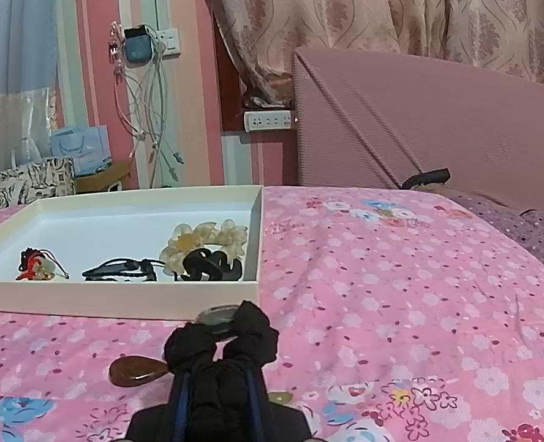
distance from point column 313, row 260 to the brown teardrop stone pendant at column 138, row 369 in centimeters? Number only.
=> 18.7
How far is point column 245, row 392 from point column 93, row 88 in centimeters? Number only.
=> 124.2
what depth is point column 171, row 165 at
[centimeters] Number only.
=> 117.9
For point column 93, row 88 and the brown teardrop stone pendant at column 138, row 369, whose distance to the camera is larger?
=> point column 93, row 88
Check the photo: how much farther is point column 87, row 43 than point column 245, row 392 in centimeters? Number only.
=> 93.4
